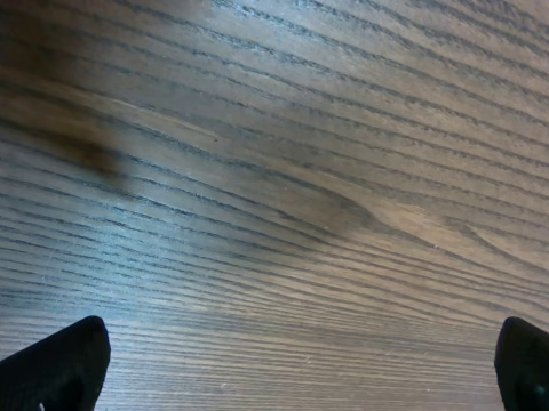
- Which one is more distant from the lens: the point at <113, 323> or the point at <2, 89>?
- The farther one is the point at <113, 323>.
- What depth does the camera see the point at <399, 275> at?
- Roughly 0.169m.
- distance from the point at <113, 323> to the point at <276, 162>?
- About 0.088m apart.
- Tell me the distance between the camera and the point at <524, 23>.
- 0.117m from the camera.
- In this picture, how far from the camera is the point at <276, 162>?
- Its depth is about 0.124m.
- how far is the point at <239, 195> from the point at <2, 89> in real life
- Approximately 0.069m.
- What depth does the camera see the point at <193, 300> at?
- Looks like 0.148m.
